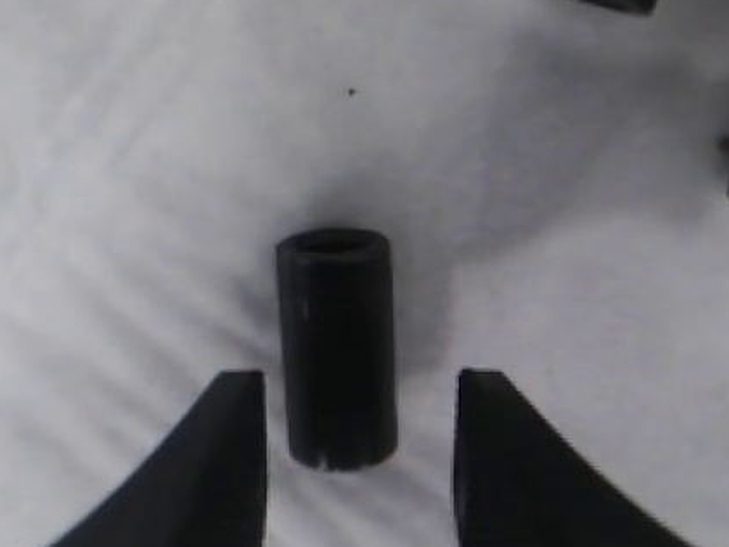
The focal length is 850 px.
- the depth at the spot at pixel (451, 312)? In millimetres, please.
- About 142mm
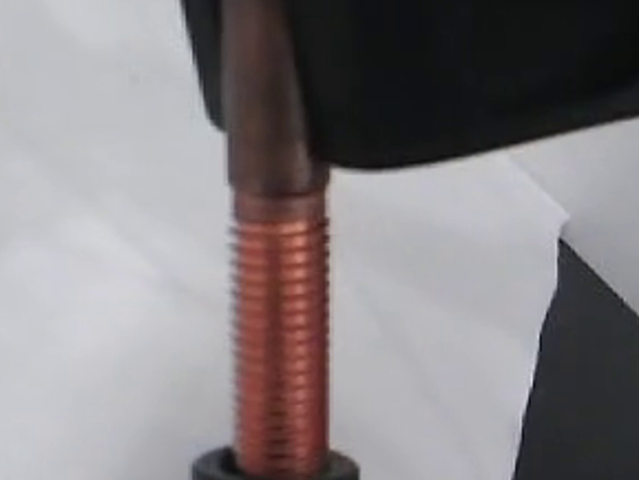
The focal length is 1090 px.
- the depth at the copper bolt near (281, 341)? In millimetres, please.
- About 104mm
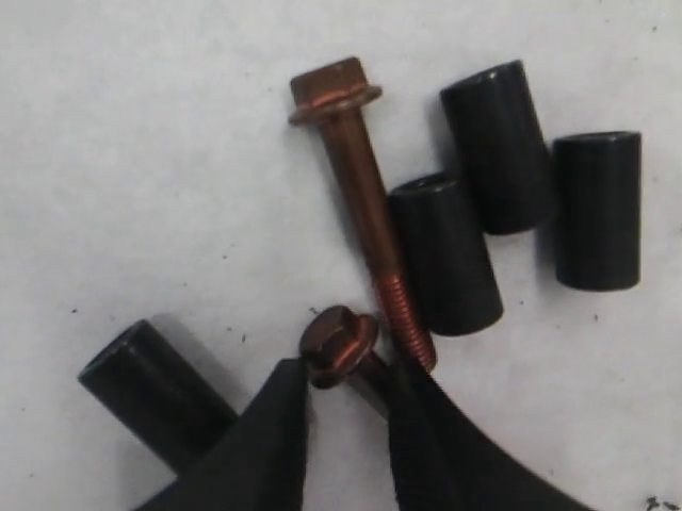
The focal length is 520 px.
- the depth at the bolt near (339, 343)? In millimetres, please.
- About 110mm
